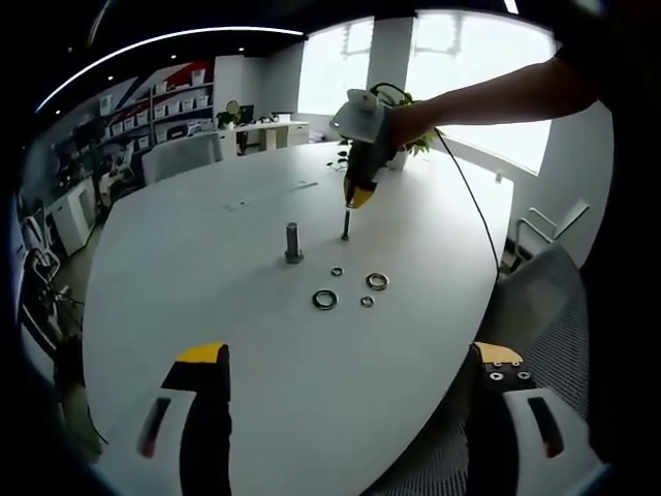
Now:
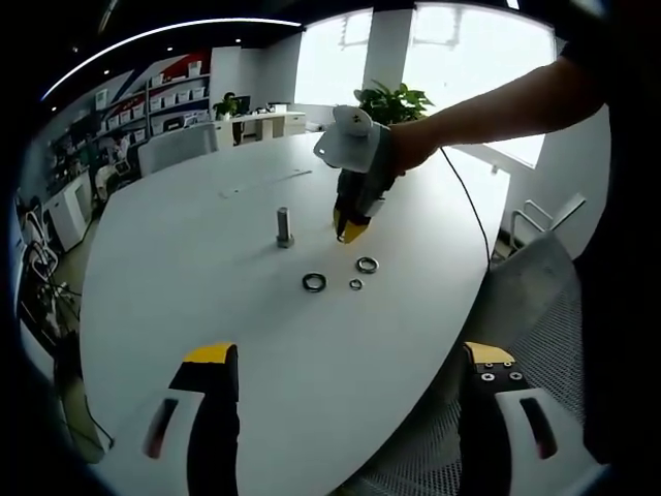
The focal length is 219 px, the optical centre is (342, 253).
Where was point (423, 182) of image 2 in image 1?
[432, 192]
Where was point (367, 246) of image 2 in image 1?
[377, 260]
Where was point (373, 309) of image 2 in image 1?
[385, 325]
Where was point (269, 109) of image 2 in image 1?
[272, 118]
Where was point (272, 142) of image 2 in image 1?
[276, 152]
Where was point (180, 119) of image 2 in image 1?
[184, 127]
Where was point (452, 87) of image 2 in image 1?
hidden
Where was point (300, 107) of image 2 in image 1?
[303, 117]
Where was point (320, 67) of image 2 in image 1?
[323, 76]
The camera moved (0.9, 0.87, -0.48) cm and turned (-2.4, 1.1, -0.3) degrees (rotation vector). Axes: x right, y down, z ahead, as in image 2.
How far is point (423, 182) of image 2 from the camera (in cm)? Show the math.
In image 1: (432, 192)
Lens distortion: too large to triangulate
Depth: about 71.6 cm
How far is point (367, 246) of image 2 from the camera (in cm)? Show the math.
In image 1: (377, 260)
Lens distortion: small
Without the rotation = (377, 260) rotated by (2.4, -1.1, 0.3) degrees = (373, 251)
Shift in x = 373 - 367 = 6 px, too small to triangulate
Depth: about 38.4 cm
